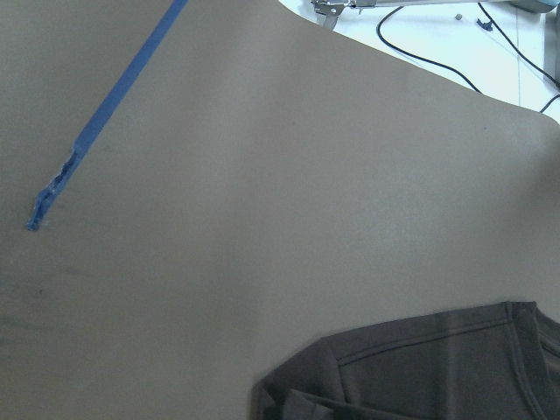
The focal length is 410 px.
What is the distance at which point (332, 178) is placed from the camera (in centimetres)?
29.1

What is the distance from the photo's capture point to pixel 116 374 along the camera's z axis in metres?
0.20

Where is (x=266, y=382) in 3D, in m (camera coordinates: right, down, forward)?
(-0.008, 0.093, 0.221)

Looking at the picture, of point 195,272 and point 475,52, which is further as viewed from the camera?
point 475,52

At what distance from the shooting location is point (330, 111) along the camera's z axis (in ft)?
1.04

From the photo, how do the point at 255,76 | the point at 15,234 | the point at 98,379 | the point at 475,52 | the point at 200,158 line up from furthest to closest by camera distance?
the point at 475,52
the point at 255,76
the point at 200,158
the point at 15,234
the point at 98,379

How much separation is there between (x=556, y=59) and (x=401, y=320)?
0.58 meters

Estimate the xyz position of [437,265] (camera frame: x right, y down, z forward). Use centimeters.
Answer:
(10.9, 3.7, 28.1)

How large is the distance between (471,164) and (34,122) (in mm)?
319

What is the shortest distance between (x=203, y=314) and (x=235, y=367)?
3.4 centimetres

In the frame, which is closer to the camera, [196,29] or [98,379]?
[98,379]

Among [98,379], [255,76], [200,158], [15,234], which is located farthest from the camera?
[255,76]

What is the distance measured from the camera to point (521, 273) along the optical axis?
29.6cm

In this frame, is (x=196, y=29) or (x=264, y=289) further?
(x=196, y=29)

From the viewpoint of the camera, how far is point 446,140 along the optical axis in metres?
0.34

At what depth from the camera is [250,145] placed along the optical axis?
0.29 metres

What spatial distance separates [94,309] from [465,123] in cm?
31.7

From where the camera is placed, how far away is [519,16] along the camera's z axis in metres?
0.65

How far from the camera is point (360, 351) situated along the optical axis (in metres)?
0.24

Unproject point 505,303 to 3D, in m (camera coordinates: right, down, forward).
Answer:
(0.156, 0.063, 0.281)

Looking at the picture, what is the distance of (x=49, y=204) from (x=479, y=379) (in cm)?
27.9

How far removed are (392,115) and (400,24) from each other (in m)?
0.30

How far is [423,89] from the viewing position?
14.02 inches
